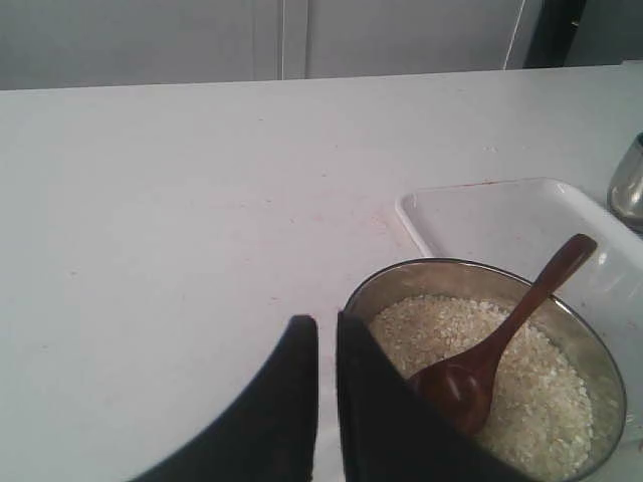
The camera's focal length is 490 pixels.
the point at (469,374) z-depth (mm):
304
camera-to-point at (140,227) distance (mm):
473
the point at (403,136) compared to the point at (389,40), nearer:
point at (403,136)
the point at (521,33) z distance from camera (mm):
993
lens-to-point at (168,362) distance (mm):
358
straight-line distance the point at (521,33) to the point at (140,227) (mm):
861
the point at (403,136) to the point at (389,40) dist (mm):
342
